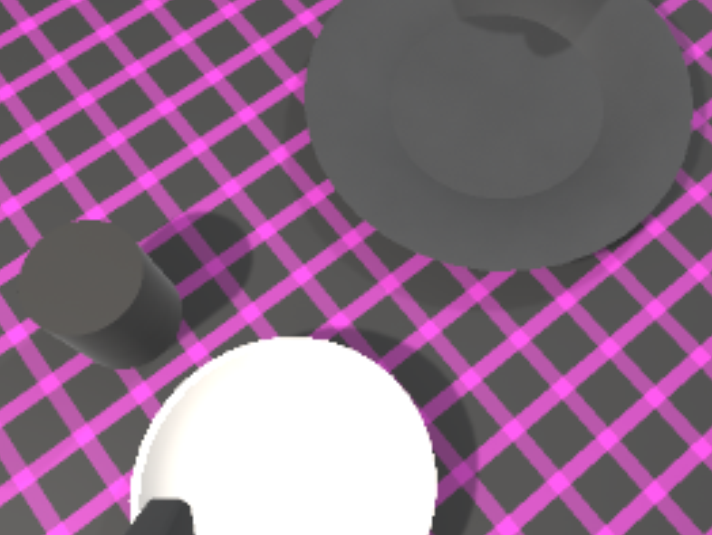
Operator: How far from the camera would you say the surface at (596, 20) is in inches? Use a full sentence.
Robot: From where the picture was taken, the surface at (596, 20) is about 14.2 inches away.
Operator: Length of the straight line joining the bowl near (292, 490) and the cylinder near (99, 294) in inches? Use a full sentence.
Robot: In the real scene, the bowl near (292, 490) and the cylinder near (99, 294) are separated by 3.9 inches, point to point.
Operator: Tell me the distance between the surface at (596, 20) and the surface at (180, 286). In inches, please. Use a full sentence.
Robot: The distance separating the surface at (596, 20) and the surface at (180, 286) is roughly 8.5 inches.
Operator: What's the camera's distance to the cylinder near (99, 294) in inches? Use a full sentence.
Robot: Along the camera's viewing axis, the cylinder near (99, 294) is 11.5 inches out.
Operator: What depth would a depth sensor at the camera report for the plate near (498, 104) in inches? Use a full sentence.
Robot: In this image, the depth of the plate near (498, 104) is roughly 14.0 inches.
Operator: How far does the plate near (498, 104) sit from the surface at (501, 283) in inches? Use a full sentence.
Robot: Taking depth into account, the surface at (501, 283) and the plate near (498, 104) are 3.3 inches apart.
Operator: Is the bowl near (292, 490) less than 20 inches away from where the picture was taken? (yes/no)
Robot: yes
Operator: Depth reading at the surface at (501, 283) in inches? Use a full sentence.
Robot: The surface at (501, 283) appears at a camera distance of 13.1 inches.
